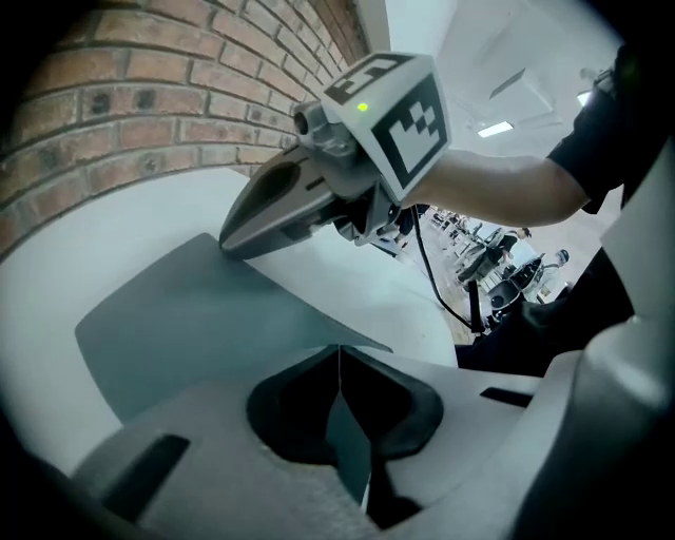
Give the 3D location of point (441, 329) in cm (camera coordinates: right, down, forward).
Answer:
(17.5, 11.0, 23.0)

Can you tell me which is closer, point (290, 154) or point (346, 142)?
point (346, 142)

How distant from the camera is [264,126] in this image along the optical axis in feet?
1.193

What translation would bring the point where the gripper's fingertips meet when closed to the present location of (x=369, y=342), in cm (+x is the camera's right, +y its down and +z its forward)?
(2.6, 2.9, 4.6)

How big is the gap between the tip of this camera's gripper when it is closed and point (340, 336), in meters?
0.039

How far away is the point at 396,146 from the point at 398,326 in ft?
0.652

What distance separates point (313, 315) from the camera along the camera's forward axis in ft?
0.486

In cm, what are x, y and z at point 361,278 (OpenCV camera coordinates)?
(3.6, 2.1, 23.4)

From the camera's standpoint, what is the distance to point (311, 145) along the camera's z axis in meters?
0.096

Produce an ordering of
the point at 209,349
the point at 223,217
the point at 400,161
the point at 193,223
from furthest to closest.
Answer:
the point at 223,217 > the point at 193,223 > the point at 209,349 > the point at 400,161

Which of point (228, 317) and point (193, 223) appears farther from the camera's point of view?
point (193, 223)

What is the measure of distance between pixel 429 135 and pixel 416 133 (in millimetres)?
14

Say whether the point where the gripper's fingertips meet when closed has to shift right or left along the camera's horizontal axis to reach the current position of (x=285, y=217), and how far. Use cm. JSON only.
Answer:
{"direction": "left", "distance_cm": 4.0}

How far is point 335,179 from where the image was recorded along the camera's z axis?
0.282 ft

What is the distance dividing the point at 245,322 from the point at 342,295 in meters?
0.113

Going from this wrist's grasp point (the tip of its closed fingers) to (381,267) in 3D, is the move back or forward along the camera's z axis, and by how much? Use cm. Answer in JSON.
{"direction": "forward", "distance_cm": 17.5}

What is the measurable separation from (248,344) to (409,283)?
278 mm

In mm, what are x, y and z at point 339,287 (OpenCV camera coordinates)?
(2, 29, 203)

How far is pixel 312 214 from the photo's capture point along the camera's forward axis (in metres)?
0.108

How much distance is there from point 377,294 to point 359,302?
4.0 cm

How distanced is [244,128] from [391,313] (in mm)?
554

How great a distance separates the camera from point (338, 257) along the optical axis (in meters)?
0.248

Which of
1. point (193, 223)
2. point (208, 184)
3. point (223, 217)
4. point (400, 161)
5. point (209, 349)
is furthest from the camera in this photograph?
point (208, 184)

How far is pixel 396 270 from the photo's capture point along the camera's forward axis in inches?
11.85

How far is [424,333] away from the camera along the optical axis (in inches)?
8.08

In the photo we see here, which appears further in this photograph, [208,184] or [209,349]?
[208,184]

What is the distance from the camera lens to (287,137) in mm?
487
